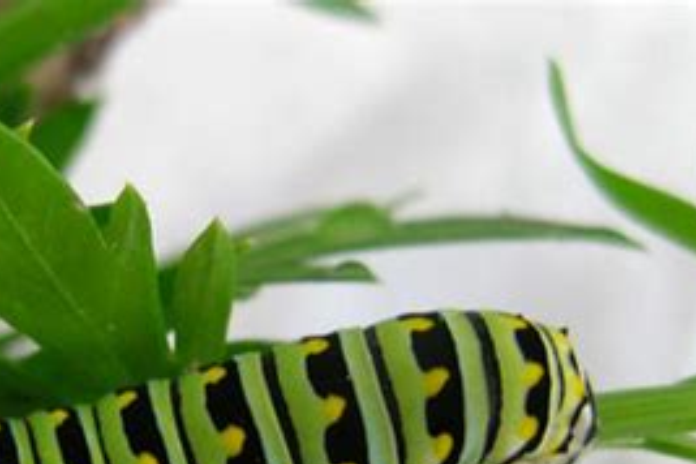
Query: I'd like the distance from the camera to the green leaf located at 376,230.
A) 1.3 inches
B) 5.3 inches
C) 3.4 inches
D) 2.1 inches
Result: B) 5.3 inches
